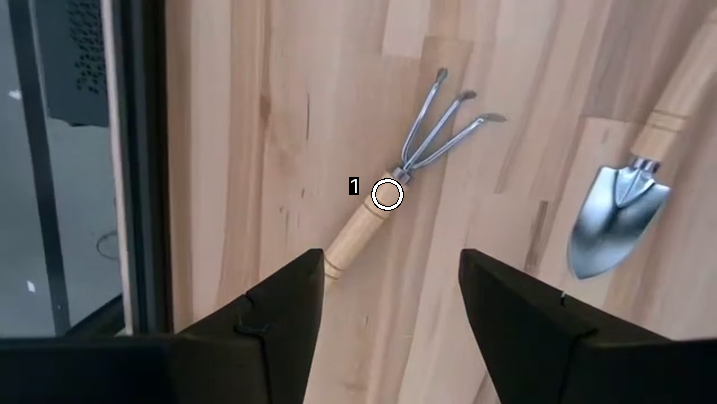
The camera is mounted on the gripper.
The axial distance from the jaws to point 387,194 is one hundred five millimetres.
